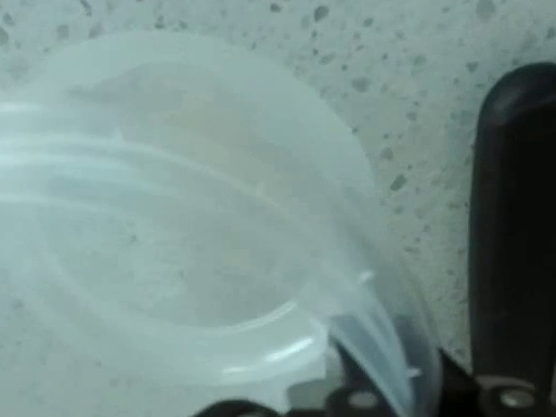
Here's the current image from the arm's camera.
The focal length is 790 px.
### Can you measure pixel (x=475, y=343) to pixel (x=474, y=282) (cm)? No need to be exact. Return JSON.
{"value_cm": 2}

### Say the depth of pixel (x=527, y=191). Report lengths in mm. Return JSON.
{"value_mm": 204}

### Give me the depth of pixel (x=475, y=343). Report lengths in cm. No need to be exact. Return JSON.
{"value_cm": 23}

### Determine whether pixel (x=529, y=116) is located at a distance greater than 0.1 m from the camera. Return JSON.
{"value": true}

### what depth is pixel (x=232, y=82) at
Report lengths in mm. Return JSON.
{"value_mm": 195}

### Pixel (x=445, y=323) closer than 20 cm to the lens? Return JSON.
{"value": false}

